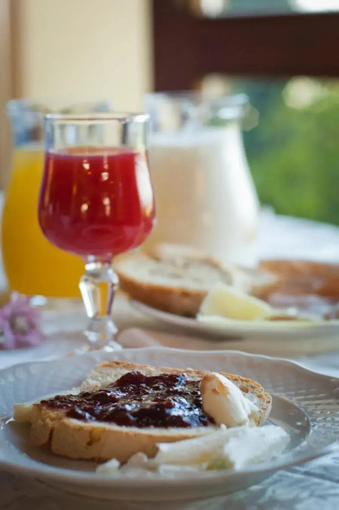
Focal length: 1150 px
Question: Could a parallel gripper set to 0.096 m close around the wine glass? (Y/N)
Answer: Y

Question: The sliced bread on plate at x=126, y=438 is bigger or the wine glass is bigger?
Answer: wine glass

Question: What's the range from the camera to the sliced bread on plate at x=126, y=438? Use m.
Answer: 0.529

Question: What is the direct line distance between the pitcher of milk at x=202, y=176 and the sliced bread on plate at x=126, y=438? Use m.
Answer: 0.475

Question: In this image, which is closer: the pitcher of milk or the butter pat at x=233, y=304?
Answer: butter pat

